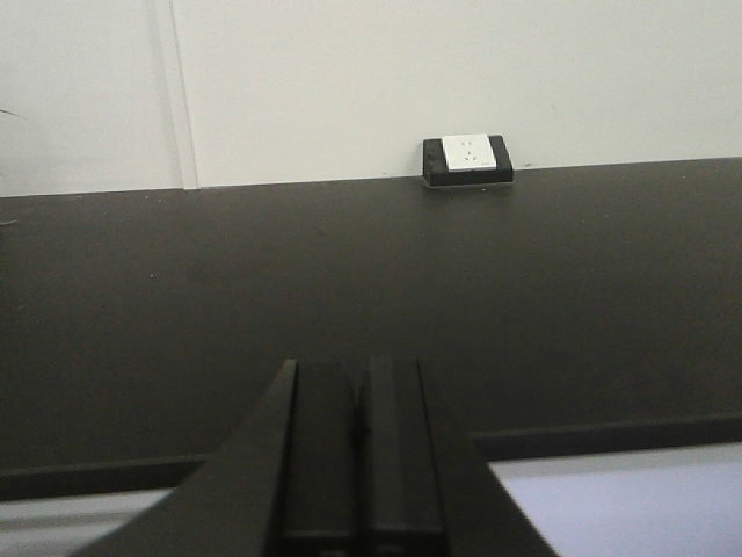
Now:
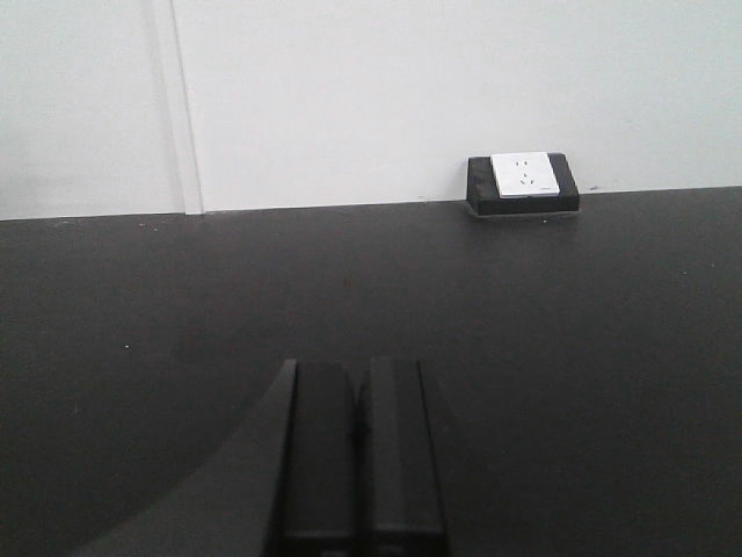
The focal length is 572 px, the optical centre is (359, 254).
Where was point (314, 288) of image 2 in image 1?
[297, 237]
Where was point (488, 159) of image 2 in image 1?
[439, 140]
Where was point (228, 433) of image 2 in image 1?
[241, 319]
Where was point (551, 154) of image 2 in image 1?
[491, 136]
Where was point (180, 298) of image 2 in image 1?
[190, 246]
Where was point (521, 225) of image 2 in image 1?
[464, 192]
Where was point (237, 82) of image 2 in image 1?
[227, 76]
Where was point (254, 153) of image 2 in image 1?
[242, 136]
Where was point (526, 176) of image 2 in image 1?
[470, 154]
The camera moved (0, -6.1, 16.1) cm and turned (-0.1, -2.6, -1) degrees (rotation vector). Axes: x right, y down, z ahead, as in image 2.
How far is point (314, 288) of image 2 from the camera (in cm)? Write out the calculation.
Same point in image 1: (297, 237)
Lens distortion: small
With the camera's turn undone = (297, 237) rotated by (0.1, 2.6, 1) degrees = (323, 235)
Parallax in y = 235 - 288 = -53 px
Pixels from centre = 235 - 254 = -19 px
Depth = (focal length × move down - pixels from centre × move ahead) / parallax = (572 × (-6.1) - (-19) × 16.1) / (-53) = (-3489.2 - (-305.9)) / (-53) = -3183.3 / (-53) = 60.1 cm
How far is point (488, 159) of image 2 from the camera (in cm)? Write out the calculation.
Same point in image 1: (439, 140)
Lens distortion: small
With the camera's turn undone = (439, 140) rotated by (0.1, 2.6, 1) degrees = (468, 140)
Parallax in x = 468 - 488 = -20 px
Pixels from centre = 468 - 359 = 109 px
Depth = (focal length × move right - pixels from centre × move ahead) / parallax = (572 × 0 - 109 × 16.1) / (-20) = (0 - 1754.9) / (-20) = -1754.9 / (-20) = 87.7 cm
